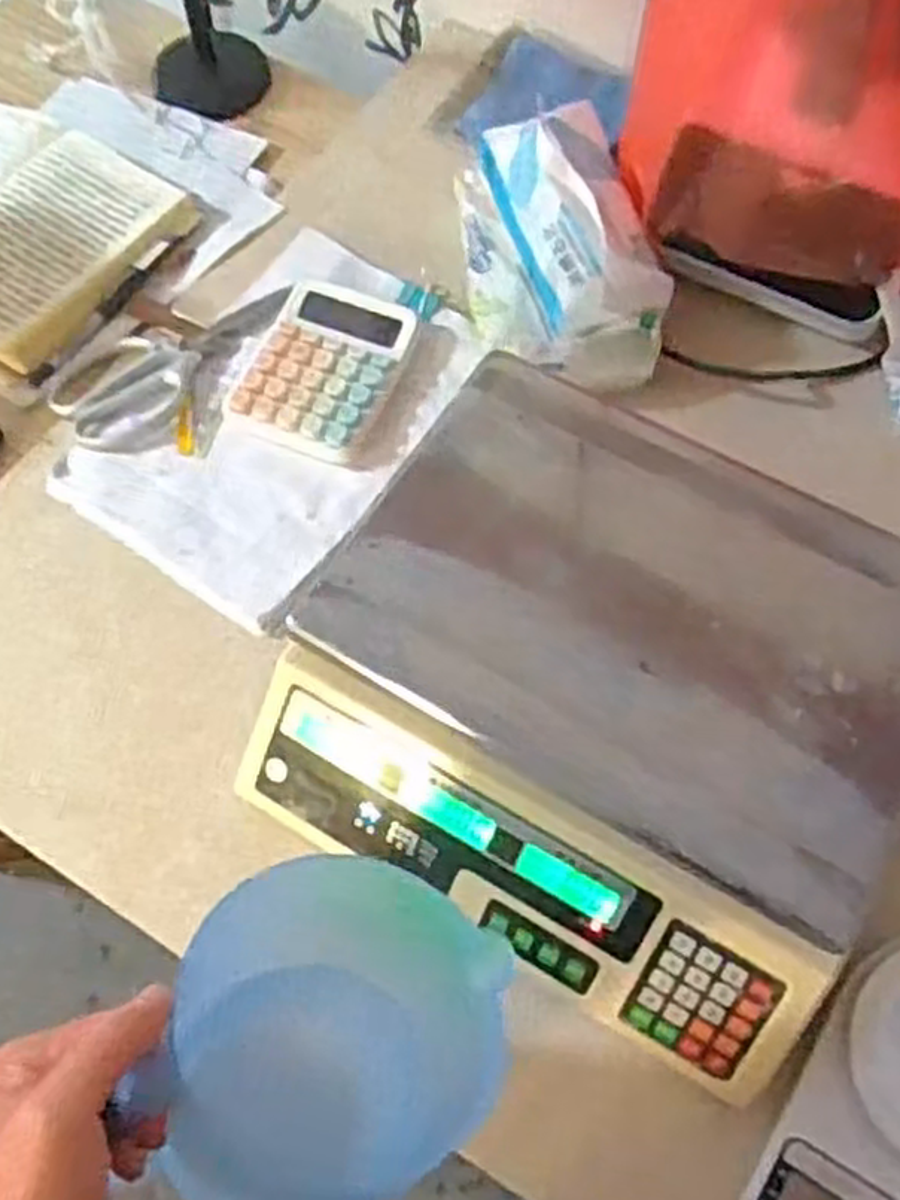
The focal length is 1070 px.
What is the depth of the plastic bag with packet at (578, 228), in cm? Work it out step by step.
Opposite edges: (581, 101), (581, 387)
True size parallel to the image plane ≈ 21.1 cm
Size in the image = 387 − 101 = 286 px
Depth = focal length × true size / size in the image = 1070 × 21.1 / 286 = 78.9 cm
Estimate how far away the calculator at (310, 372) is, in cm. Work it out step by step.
Opposite edges: (361, 293), (285, 446)
True size parallel to the image plane ≈ 12.6 cm
Size in the image = √((361 − 285)² + (446 − 293)²) = 171 px
Depth = focal length × true size / size in the image = 1070 × 12.6 / 171 = 78.8 cm
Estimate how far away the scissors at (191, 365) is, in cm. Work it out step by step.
Opposite edges: (74, 400), (277, 317)
True size parallel to the image plane ≈ 16.6 cm
Size in the image = √((277 − 74)² + (400 − 317)²) = 219 px
Depth = focal length × true size / size in the image = 1070 × 16.6 / 219 = 81.1 cm
